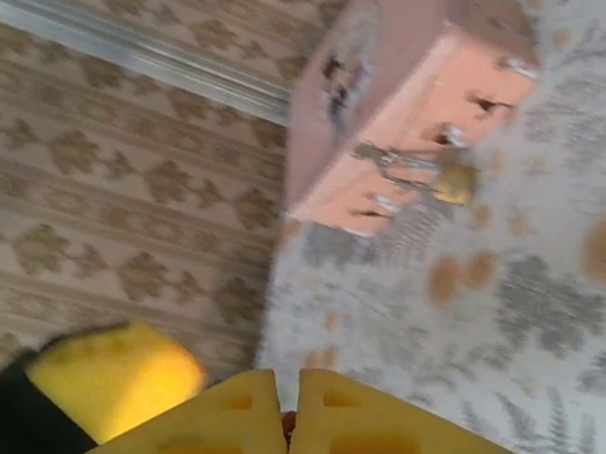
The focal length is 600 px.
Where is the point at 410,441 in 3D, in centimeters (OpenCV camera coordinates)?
(1.3, 2.5, 7.3)

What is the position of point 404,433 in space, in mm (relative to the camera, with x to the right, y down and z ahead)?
(12, 25, 74)

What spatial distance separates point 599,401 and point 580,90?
0.189 m

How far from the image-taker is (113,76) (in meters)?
0.855

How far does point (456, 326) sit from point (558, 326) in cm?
9.0

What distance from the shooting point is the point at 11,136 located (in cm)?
77.1

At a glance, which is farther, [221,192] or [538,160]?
[221,192]

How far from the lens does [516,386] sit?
14.42 inches

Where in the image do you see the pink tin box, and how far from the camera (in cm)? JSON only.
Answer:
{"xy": [398, 72], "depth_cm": 42.9}

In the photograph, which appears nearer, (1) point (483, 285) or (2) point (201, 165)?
(1) point (483, 285)

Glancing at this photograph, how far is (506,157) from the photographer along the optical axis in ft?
1.410

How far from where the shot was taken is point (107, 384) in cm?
20.4

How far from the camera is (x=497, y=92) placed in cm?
42.3

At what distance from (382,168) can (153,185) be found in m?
0.449

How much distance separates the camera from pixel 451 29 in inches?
15.16

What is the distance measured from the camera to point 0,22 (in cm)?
80.0

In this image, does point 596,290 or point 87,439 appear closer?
point 87,439

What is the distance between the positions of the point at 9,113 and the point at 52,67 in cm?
9.3
